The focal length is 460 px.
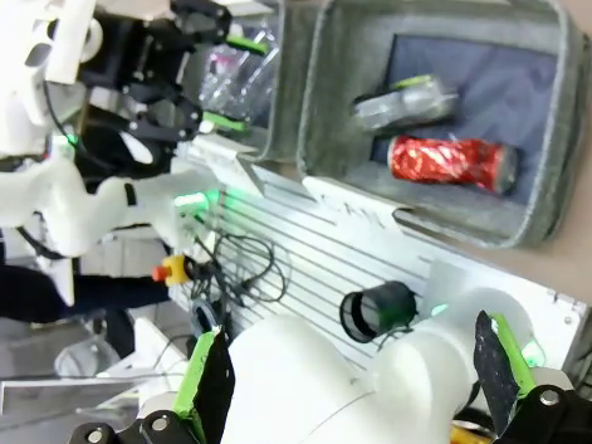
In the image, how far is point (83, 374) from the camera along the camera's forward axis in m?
2.716

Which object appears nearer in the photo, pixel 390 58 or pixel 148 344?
pixel 390 58

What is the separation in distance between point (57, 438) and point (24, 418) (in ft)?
1.135

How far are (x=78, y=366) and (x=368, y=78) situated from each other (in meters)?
2.930

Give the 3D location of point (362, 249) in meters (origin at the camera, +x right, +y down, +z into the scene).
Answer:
(0.114, 0.048, 0.777)

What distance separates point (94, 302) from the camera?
2267 millimetres

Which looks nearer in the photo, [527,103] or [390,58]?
[527,103]

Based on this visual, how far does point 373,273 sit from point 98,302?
1971mm

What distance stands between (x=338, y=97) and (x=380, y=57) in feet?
0.242

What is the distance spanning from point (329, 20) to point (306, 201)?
0.423 meters

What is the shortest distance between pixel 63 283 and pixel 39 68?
200.6cm

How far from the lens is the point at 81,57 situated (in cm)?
31.8

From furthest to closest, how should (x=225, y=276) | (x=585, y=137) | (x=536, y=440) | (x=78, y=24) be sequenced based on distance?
(x=225, y=276) > (x=585, y=137) > (x=78, y=24) > (x=536, y=440)

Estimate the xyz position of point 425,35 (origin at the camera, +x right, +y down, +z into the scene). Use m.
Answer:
(0.149, -0.221, 0.492)

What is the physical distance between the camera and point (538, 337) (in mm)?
492

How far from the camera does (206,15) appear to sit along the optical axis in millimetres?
381

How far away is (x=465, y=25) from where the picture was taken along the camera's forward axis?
44.0 centimetres

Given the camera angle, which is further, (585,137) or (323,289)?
(323,289)

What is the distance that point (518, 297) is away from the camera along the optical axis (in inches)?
20.35

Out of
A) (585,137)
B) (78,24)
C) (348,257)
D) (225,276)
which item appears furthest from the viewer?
(225,276)

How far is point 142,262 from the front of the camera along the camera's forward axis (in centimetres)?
259.5

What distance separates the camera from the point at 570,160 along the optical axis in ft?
1.207

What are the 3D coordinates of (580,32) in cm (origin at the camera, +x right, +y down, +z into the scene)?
(24.8, -17.1, 32.4)
